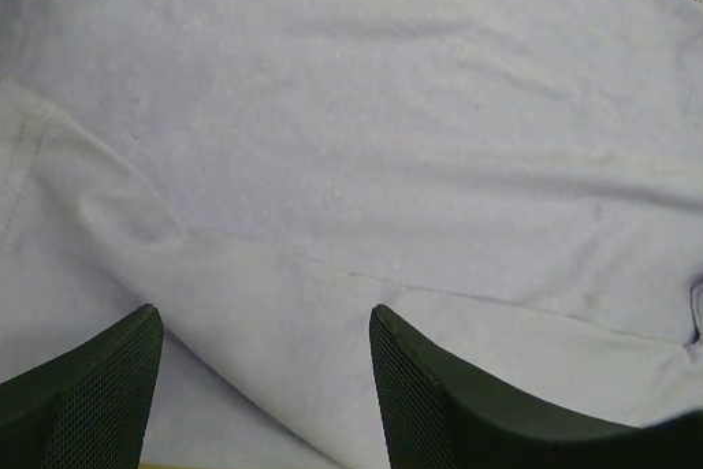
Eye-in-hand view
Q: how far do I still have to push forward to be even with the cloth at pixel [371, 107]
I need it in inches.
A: 5.6 in
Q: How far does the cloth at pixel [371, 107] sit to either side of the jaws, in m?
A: Right: 0.049 m
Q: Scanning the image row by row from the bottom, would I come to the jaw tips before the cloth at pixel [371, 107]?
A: Yes
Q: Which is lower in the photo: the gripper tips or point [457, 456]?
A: Point [457, 456]
